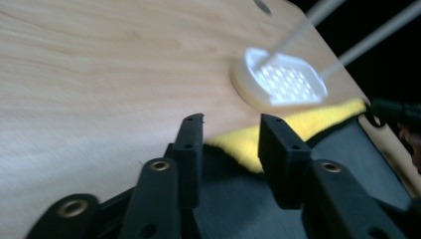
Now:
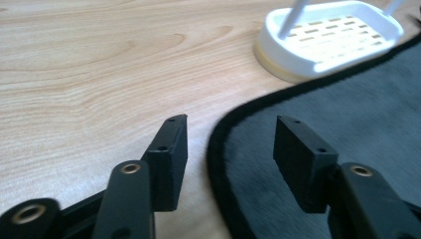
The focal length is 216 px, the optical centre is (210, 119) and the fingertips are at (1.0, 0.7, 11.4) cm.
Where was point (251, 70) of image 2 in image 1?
[225, 87]
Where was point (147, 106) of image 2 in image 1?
[144, 91]
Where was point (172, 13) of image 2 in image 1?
[172, 20]
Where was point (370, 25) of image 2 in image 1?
[308, 81]
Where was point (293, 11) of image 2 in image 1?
[268, 55]
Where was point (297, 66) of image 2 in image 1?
[259, 95]
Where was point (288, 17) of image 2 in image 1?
[261, 58]
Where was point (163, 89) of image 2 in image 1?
[158, 81]
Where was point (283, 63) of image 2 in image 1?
[251, 90]
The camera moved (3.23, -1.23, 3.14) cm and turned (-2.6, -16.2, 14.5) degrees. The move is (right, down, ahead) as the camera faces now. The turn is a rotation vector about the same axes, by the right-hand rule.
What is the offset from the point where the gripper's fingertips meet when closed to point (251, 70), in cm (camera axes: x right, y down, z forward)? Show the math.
Same point in image 1: (225, 87)
Lens distortion: small
Without the rotation = (225, 87) rotated by (2.6, 16.2, -14.5) degrees = (278, 64)
Parallax in x = 278 - 251 = 27 px
Pixels from centre = 278 - 210 = 68 px
Depth = (focal length * move right - pixels from centre * move ahead) / parallax = (216 * 3.23 - 68 * 3.14) / 27 = (697.68 - 213.52) / 27 = 484.16 / 27 = 17.9 cm
Right of the camera = (x - centre x) * depth / focal length = (251 - 210) * 17.9 / 216 = 3.4 cm
Down from the camera = (y - centre y) * depth / focal length = (70 - 119) * 17.9 / 216 = -4.1 cm
Offset = (right, down, depth) - fingertips = (3.4, -4.1, 17.9) - (1.0, 0.7, 11.4) = (2.4, -4.8, 6.5) cm
Between the fingers? no
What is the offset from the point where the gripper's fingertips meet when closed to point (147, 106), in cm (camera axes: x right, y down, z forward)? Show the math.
Same point in image 1: (144, 91)
Lens distortion: small
Without the rotation = (144, 91) rotated by (2.6, 16.2, -14.5) degrees = (200, 92)
Parallax in x = 200 - 147 = 53 px
Pixels from centre = 200 - 210 = -10 px
Depth = (focal length * move right - pixels from centre * move ahead) / parallax = (216 * 3.23 - (-10) * 3.14) / 53 = (697.68 - (-31.4)) / 53 = 729.08 / 53 = 13.8 cm
Right of the camera = (x - centre x) * depth / focal length = (147 - 210) * 13.8 / 216 = -4.0 cm
Down from the camera = (y - centre y) * depth / focal length = (106 - 119) * 13.8 / 216 = -0.8 cm
Offset = (right, down, depth) - fingertips = (-4.0, -0.8, 13.8) - (1.0, 0.7, 11.4) = (-5.0, -1.5, 2.4) cm
Between the fingers? no
